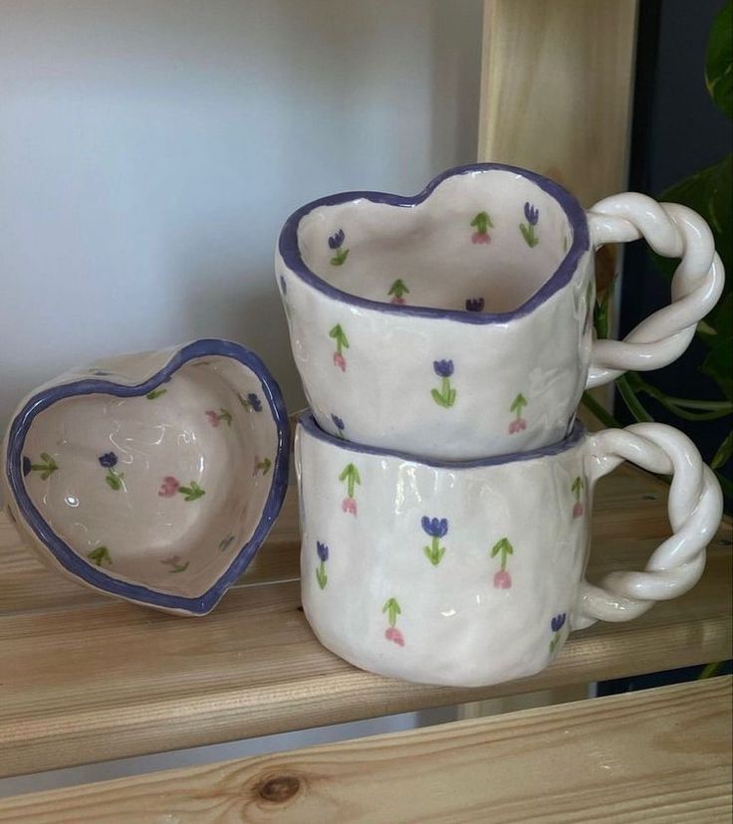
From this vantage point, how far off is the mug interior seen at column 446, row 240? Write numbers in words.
forty-eight centimetres
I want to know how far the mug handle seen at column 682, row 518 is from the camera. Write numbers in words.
forty-four centimetres
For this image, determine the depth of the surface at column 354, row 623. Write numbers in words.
forty-four centimetres
